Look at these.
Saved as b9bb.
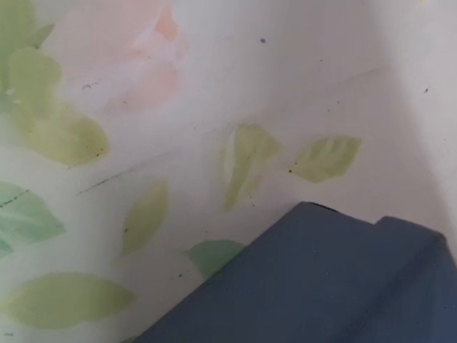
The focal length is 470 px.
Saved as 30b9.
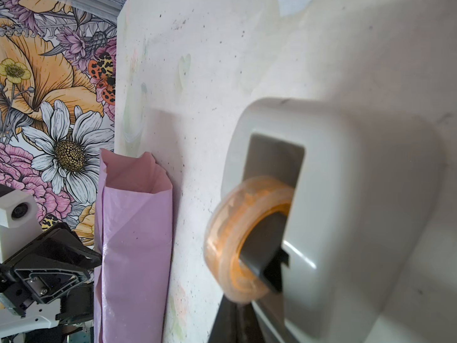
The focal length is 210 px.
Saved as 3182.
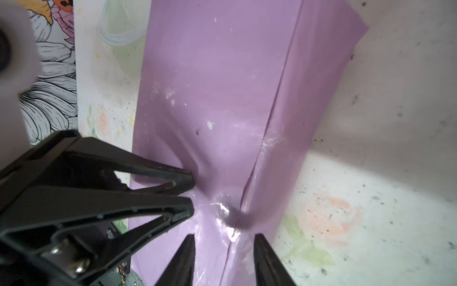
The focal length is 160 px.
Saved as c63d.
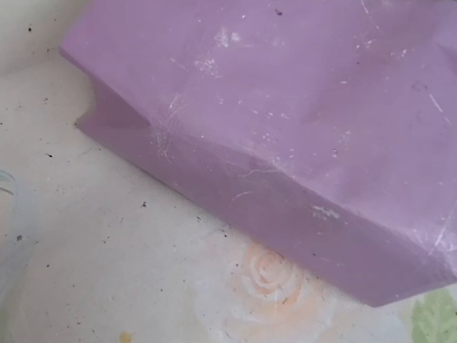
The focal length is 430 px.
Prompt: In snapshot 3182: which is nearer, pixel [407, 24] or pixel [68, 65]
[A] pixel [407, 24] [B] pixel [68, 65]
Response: A

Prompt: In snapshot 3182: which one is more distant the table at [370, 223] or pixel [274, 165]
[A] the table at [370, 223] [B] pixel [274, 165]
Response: A

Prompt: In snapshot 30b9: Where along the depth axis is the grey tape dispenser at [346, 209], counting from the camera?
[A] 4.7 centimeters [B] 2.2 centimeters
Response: A

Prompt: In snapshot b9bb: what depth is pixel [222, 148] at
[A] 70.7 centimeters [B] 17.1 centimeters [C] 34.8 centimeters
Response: B

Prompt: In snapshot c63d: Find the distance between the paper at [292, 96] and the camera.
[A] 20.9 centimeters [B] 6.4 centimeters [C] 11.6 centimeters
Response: A

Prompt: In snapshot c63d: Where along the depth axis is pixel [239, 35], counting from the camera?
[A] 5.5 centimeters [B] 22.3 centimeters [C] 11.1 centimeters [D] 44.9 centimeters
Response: B

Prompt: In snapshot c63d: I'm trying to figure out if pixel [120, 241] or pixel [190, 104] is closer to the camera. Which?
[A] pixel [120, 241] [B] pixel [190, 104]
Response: B

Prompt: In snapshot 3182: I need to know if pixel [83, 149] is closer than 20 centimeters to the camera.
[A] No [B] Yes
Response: B

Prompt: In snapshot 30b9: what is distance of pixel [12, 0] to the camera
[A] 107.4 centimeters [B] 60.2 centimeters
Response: B

